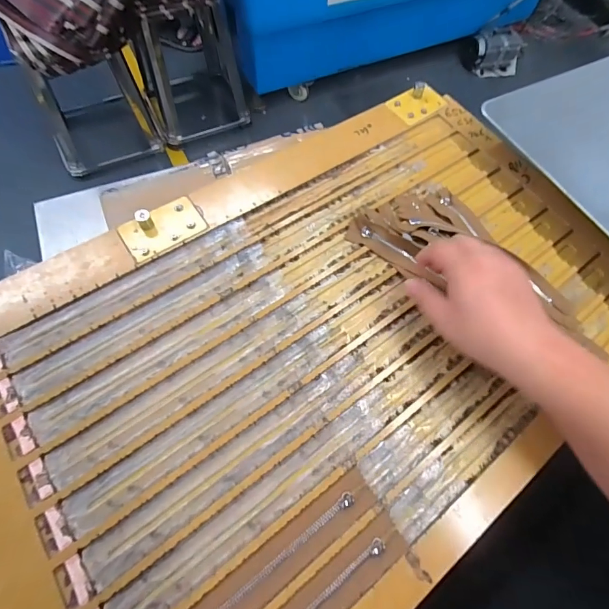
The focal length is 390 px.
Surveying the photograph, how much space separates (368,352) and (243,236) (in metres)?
0.193

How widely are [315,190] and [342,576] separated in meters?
0.391

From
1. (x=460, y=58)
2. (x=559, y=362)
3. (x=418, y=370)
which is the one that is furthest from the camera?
(x=460, y=58)

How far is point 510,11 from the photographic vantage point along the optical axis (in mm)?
1583

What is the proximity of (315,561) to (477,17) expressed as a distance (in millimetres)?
2048

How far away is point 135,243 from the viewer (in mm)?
433

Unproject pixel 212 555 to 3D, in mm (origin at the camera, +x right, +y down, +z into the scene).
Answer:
(-71, 195, 330)

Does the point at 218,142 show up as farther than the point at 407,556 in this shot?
Yes

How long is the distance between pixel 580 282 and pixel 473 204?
0.506 ft

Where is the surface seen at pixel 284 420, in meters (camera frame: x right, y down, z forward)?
(-0.018, 0.106, 0.373)

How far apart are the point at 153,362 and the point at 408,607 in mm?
295

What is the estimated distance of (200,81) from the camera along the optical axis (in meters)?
1.570

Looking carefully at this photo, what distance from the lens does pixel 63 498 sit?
340mm

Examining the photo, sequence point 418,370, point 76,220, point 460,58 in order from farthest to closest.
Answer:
1. point 460,58
2. point 76,220
3. point 418,370

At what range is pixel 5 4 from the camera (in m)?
0.969

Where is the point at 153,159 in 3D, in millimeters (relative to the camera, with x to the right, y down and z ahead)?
(-574, -558, 1465)

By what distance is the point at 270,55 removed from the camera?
1318 mm

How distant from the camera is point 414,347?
40.3 cm

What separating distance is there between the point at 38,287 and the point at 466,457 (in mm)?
450

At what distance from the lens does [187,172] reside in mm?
481

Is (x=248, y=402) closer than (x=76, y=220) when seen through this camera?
Yes

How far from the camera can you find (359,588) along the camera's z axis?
324mm

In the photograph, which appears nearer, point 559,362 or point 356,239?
point 559,362
